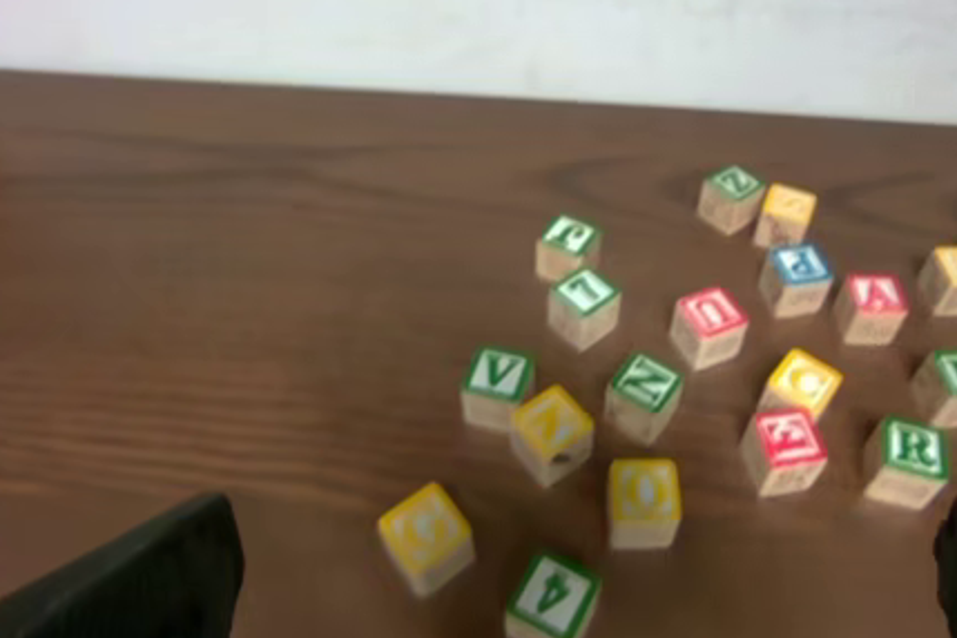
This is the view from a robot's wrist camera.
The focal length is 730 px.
**Suppose the image is mirrored top-to-bottom; is the wooden block near (427, 534) then positioned higher in it than the cube near (549, 431)?**
Yes.

**Looking at a see-through print of this image from the printed side, is the cube near (549, 431) to the left or right of the red-edged block near (708, 320)?**
Left.

**If this photo were flipped top to bottom, would the red-edged block near (708, 320) appear to the left or right of the cube near (549, 431)?**
Right.

**Which of the red-edged block near (708, 320) or the cube near (549, 431) sits with a smaller gap to the image's upper border?**
The red-edged block.

